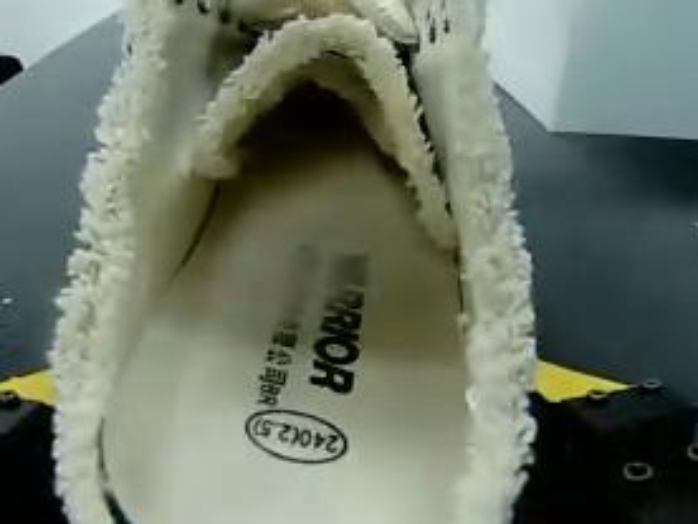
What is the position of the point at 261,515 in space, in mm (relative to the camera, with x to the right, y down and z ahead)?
(-12, 39, 74)

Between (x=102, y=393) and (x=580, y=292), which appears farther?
(x=580, y=292)

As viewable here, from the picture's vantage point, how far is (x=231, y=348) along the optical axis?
10.1 cm

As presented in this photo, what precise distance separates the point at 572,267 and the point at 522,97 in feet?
0.559

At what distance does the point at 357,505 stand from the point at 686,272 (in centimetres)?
17.0

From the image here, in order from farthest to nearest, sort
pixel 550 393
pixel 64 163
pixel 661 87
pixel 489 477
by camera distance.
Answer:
pixel 661 87, pixel 64 163, pixel 550 393, pixel 489 477

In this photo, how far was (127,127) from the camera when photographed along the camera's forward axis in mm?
88

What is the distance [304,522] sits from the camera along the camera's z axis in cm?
7.3

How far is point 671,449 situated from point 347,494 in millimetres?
52

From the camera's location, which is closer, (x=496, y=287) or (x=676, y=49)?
(x=496, y=287)

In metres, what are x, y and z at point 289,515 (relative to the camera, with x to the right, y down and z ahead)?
(-0.008, 0.039, 0.074)

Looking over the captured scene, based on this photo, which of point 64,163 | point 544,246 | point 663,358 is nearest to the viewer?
point 663,358

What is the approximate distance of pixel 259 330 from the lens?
0.345 ft

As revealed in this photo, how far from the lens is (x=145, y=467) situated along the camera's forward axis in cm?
7.5

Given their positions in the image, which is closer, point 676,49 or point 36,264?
point 36,264

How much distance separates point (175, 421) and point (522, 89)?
29.8 centimetres

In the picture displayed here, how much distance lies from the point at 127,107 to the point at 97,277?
0.107 feet

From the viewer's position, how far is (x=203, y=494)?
0.075 m

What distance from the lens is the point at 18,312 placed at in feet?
0.449

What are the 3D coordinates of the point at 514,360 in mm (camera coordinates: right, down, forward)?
(26, 16, 80)

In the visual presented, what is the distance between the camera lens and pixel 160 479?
0.074 m

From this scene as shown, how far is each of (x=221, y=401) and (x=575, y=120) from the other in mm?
263

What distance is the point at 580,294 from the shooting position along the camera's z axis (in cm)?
16.9
